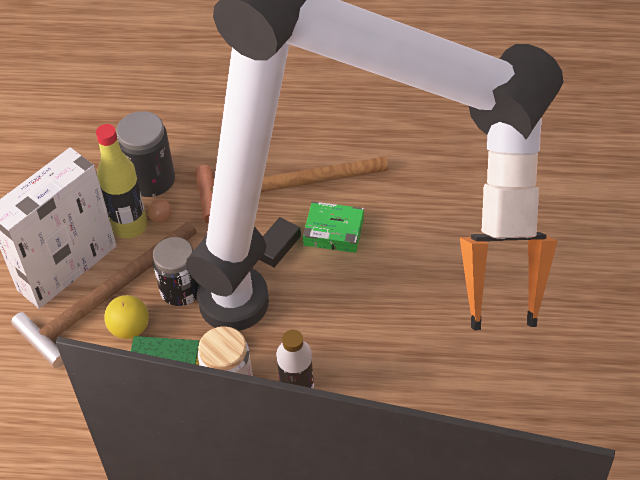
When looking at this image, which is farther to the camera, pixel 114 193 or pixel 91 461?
pixel 114 193

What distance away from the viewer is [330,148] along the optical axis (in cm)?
212.8

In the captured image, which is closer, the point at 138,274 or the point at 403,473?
the point at 403,473

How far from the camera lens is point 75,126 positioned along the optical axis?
7.157 feet

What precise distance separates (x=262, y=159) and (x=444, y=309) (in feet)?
1.580

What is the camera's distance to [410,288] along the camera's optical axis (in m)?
1.941

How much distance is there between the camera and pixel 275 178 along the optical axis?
2057mm

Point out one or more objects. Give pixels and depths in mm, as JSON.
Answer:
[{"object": "bottle", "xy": [295, 360], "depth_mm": 1745}, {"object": "hammer", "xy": [87, 303], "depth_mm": 1916}]

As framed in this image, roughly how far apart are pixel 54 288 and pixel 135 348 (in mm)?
194

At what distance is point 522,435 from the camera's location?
3.964 feet

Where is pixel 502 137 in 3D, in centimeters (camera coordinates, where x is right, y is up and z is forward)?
(22.4, 12.6, 148.8)

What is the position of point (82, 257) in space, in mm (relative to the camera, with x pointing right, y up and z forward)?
(-382, -28, 1955)

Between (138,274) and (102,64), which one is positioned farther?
(102,64)

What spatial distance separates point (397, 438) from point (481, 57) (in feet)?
1.560

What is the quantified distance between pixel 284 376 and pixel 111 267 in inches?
15.30

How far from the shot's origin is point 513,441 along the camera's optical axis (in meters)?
1.217

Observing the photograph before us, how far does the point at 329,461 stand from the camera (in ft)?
4.444

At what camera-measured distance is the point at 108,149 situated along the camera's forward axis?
1.868 meters
